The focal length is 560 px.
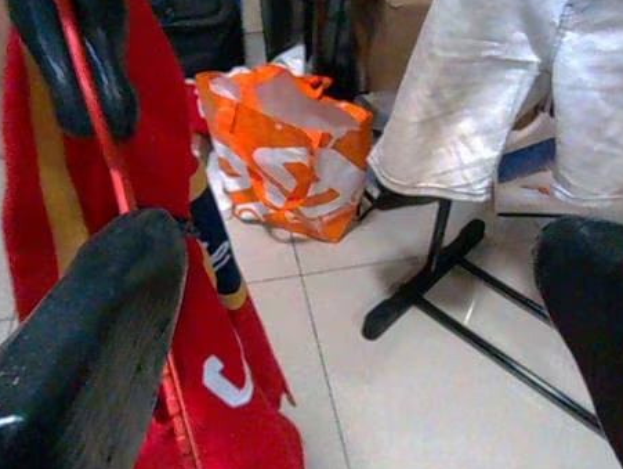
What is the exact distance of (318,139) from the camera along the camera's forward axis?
3.059ft

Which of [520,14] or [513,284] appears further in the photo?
[513,284]

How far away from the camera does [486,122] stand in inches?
27.18

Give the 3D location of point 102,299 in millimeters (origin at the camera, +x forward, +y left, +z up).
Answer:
(71, 26, -8)

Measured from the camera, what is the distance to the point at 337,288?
1057 mm

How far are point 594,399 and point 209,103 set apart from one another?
3.419 ft

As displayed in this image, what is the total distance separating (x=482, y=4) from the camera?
0.615 meters

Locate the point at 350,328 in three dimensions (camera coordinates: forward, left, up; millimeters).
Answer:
(994, -68, -167)

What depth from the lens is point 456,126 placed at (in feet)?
2.293

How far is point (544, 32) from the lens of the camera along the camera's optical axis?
63.3cm

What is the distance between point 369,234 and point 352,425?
0.407 metres

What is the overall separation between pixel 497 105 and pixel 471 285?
46.1 centimetres

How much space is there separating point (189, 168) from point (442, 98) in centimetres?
45.7

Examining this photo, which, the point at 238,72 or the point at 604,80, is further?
the point at 238,72

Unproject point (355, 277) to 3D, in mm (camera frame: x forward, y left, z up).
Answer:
(1074, -84, -83)

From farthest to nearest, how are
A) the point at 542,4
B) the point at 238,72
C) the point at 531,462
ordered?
the point at 238,72, the point at 531,462, the point at 542,4

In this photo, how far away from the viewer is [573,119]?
26.56 inches

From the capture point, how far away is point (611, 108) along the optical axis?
25.94 inches

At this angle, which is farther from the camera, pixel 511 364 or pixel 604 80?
pixel 511 364

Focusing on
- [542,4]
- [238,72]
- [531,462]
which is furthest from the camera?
[238,72]

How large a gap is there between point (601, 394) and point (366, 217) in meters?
1.104

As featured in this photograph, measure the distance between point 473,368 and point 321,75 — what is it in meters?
0.684

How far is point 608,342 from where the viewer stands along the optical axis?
0.265 ft
